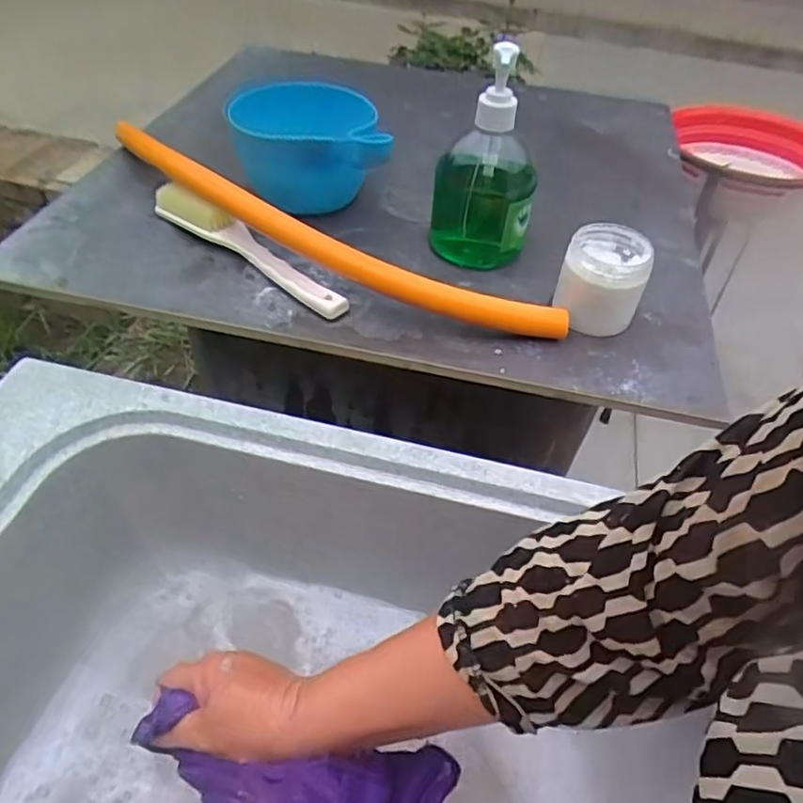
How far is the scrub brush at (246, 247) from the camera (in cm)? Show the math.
Opposite edges: (156, 192), (348, 310)
Physical span parallel to the image plane ≈ 18.9 cm
Span in the image = sqrt((348 - 156)^2 + (310 - 192)^2) = 225 px
Focal length ≈ 630 px
Distance = focal length * physical span / span in the image = 630 * 18.9 / 225 = 52.9 cm
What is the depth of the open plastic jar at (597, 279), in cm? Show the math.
Opposite edges: (621, 225), (584, 334)
Physical span parallel to the image plane ≈ 9.2 cm
Span in the image = sqrt((621 - 584)^2 + (334 - 225)^2) = 115 px
Distance = focal length * physical span / span in the image = 630 * 9.2 / 115 = 50.4 cm
